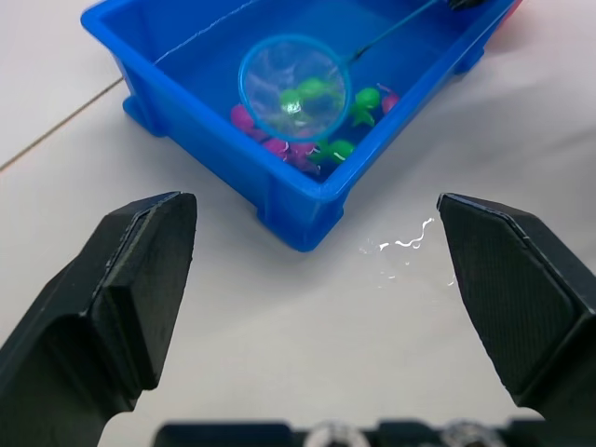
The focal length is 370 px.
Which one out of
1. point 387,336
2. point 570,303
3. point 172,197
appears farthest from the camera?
point 387,336

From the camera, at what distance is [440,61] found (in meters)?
0.225

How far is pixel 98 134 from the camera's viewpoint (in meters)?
0.273

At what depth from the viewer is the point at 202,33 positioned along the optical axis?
297 millimetres

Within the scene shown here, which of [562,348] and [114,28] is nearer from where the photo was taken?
[562,348]

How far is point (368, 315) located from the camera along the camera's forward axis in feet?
0.734

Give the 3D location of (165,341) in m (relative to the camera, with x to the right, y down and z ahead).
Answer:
(-0.026, 0.024, 0.073)

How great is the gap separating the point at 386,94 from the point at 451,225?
0.225m

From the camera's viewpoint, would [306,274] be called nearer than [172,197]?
No

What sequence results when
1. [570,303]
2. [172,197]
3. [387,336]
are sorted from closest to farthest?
[570,303] < [172,197] < [387,336]

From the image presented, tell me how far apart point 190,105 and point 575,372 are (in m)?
0.192

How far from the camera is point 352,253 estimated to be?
24.4cm

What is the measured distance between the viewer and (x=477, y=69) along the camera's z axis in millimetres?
329

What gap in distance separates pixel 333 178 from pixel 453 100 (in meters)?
0.190

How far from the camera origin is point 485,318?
77 millimetres

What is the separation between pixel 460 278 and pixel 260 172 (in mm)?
140

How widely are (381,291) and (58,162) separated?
24.3cm

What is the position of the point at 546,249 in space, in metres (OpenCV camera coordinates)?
(0.045, 0.005, 0.065)

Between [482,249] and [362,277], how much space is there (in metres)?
0.160

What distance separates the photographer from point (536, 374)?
6.3 cm

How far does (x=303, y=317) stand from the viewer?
222 millimetres

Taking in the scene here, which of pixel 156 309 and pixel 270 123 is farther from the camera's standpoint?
pixel 270 123

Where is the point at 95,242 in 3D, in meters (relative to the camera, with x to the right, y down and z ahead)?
(-0.036, 0.004, 0.065)
